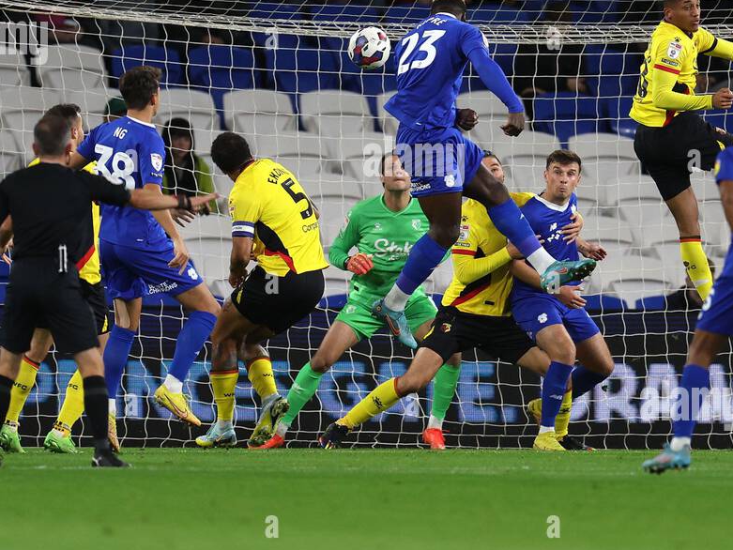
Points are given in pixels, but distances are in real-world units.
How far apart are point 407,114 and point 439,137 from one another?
25 cm

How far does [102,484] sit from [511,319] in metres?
4.02

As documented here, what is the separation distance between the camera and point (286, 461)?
9742 millimetres

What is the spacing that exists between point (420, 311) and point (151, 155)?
2662 mm

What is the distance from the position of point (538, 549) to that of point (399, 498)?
58.6 inches

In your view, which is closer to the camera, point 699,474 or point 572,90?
point 699,474

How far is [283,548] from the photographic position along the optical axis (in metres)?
5.99

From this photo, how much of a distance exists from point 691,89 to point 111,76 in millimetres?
5706

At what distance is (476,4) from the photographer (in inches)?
581

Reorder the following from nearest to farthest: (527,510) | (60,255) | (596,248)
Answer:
(527,510) < (60,255) < (596,248)

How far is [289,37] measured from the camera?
49.7ft

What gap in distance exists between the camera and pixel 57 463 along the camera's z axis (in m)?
9.39

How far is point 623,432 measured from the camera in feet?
41.7

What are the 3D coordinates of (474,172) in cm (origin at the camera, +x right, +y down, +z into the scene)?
(65, -62, 999)

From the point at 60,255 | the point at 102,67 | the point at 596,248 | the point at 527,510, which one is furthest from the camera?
the point at 102,67

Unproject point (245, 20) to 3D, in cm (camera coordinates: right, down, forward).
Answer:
(-91, -191, 1248)

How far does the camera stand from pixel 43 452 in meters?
10.6

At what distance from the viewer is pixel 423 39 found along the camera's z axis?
389 inches

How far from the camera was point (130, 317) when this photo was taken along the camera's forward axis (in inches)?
437

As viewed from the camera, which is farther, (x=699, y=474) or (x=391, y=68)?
(x=391, y=68)

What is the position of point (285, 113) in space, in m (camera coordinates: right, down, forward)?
(-0.68, -1.36, 14.01)

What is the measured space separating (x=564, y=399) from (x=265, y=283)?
2.31 metres

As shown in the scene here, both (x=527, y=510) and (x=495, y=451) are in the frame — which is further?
(x=495, y=451)
